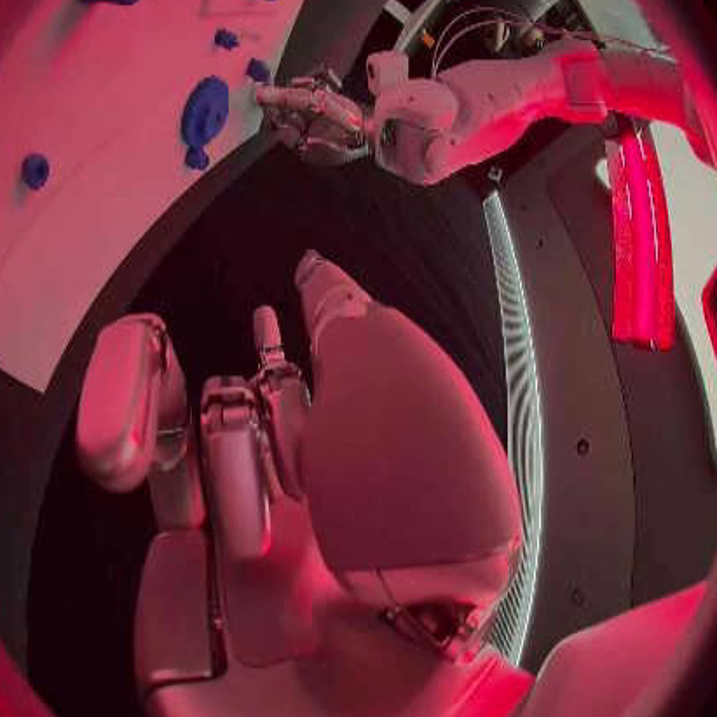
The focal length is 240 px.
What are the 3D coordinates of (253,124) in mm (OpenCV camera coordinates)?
(-146, -276, 258)

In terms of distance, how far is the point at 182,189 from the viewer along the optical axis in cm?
19.0

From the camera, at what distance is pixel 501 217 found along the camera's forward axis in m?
2.146

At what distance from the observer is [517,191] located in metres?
2.016

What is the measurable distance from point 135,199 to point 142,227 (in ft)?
0.112

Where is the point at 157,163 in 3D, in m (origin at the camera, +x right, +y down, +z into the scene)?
(-0.173, -0.140, 0.132)

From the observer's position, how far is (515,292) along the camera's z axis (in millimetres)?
1754

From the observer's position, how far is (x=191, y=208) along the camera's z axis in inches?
9.68

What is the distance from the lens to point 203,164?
17.5 cm

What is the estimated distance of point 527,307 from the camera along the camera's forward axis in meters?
1.621

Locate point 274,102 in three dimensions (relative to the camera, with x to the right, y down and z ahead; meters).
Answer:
(-0.097, -0.257, 0.215)

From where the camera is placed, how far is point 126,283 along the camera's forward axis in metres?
0.175

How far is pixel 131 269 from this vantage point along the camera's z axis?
0.575 ft
